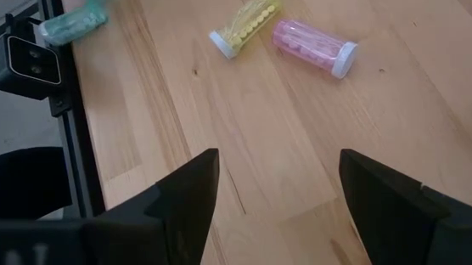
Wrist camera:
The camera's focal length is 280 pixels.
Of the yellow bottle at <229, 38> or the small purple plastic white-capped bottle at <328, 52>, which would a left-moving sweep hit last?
the yellow bottle
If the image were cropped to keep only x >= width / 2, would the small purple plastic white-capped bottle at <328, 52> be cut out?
no
